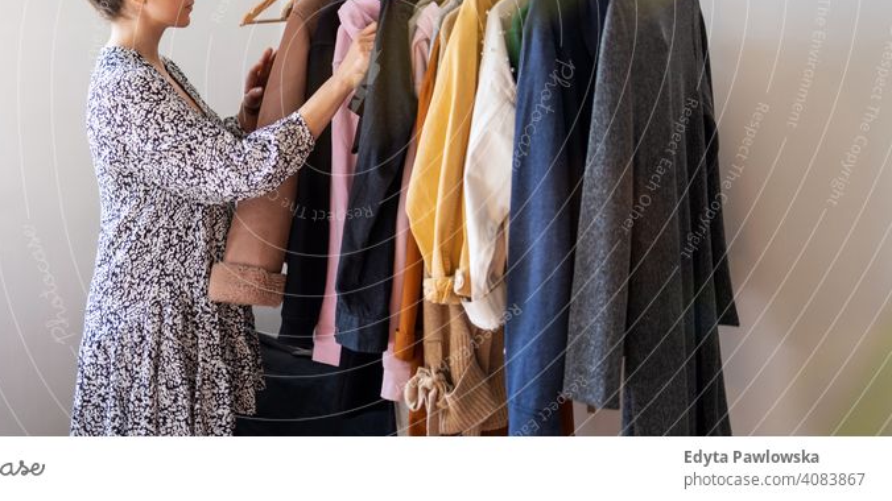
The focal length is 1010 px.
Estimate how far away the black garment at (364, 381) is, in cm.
171.1
